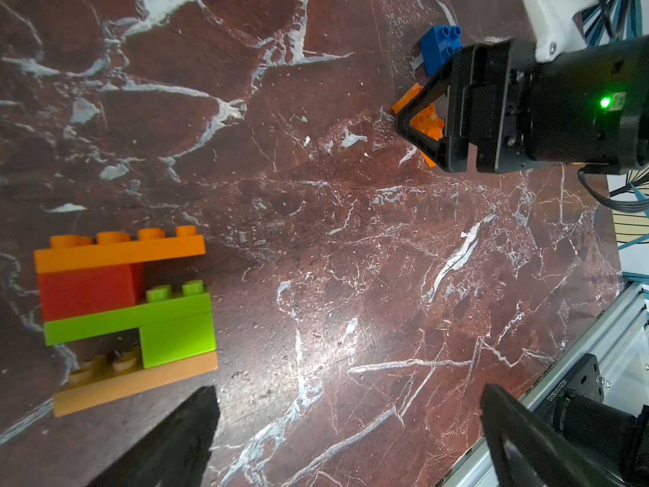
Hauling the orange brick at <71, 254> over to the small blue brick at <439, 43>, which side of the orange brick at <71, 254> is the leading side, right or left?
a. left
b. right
b. right

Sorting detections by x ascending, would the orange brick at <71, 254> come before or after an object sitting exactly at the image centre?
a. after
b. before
b. before

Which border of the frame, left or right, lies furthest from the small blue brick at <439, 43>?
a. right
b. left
b. left

